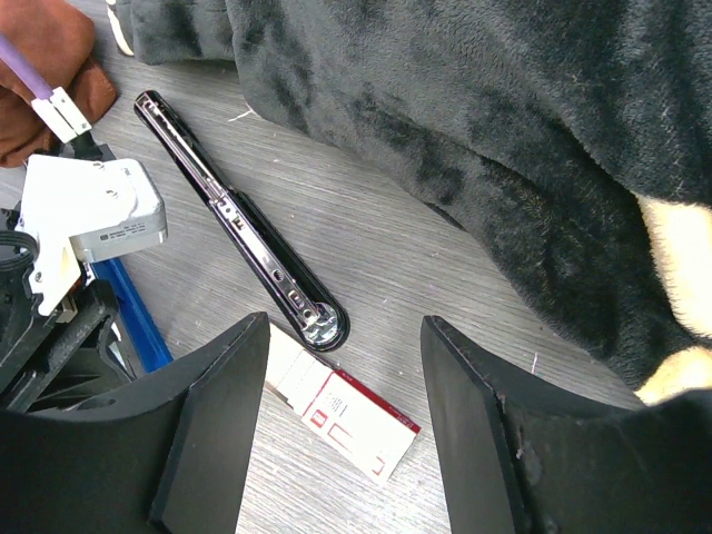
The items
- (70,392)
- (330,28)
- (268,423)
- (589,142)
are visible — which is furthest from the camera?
(268,423)

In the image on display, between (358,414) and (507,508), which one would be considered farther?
(358,414)

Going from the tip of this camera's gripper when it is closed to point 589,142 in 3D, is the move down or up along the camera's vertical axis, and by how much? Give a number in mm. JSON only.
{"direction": "up", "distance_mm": 60}

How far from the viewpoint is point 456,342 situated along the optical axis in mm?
114

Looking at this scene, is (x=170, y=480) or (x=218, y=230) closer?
(x=170, y=480)

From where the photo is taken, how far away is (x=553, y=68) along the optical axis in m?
0.138

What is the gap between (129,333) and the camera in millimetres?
351

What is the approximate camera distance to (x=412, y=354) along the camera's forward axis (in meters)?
0.299

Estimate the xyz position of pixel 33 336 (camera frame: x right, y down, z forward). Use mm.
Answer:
(-149, 30, 203)

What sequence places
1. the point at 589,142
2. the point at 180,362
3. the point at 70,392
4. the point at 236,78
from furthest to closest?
the point at 236,78 > the point at 70,392 > the point at 589,142 > the point at 180,362

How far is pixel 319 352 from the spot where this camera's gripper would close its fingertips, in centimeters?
17.3

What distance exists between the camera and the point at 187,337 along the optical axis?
1.146ft

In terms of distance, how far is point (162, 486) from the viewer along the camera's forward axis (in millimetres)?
67

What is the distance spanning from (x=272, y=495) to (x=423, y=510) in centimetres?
10.4

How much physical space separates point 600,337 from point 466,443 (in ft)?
0.361

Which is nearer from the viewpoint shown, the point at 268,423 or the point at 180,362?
the point at 180,362

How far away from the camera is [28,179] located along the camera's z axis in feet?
0.630

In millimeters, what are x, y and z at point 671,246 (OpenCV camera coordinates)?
(103, -8, 139)

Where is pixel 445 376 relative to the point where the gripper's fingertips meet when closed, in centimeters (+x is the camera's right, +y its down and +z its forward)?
(2.7, 0.9, -3.7)

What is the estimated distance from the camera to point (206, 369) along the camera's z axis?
0.094 m

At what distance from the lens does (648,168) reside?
133 millimetres

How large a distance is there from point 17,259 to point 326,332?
0.181m

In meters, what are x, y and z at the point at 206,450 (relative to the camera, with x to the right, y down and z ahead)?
(-0.029, 0.036, 0.087)

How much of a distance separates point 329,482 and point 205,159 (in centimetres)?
26.6

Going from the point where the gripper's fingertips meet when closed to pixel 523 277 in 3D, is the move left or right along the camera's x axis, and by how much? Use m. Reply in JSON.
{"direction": "right", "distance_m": 0.074}

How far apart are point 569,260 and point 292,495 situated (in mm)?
239

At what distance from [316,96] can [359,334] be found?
0.161 metres
